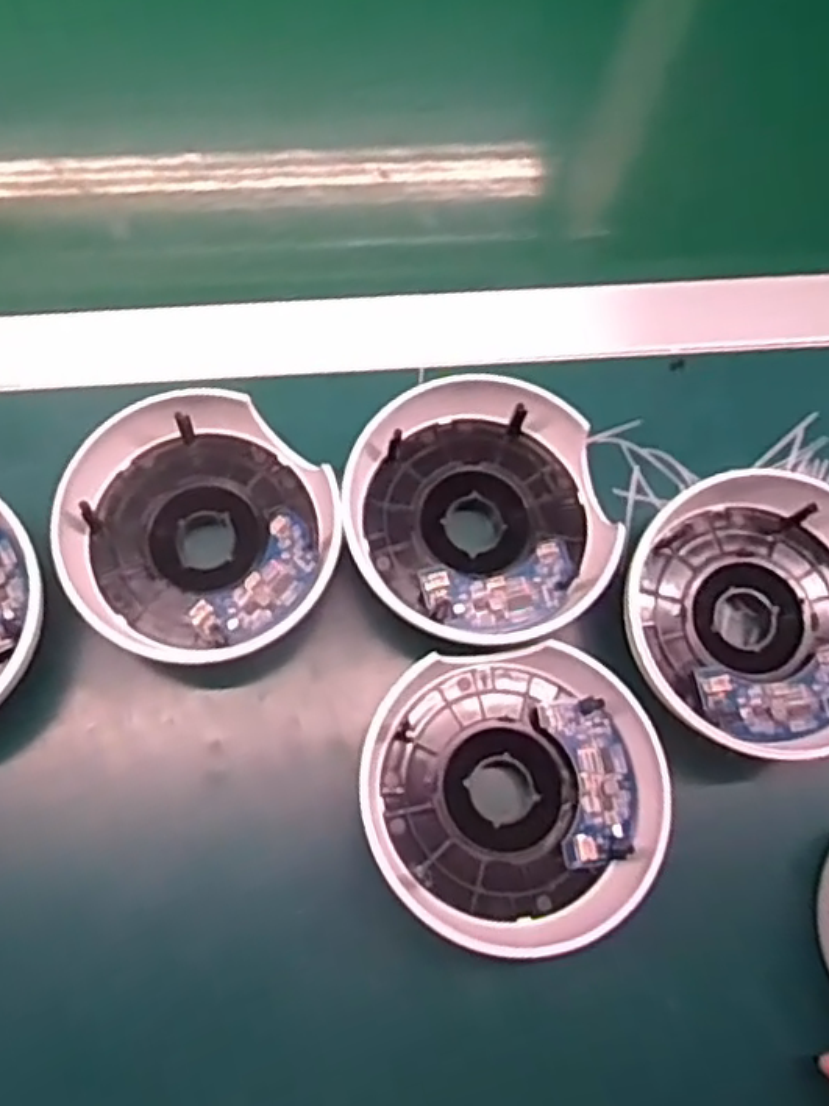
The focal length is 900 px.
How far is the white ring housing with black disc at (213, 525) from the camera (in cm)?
39.5
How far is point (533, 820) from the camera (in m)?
0.343
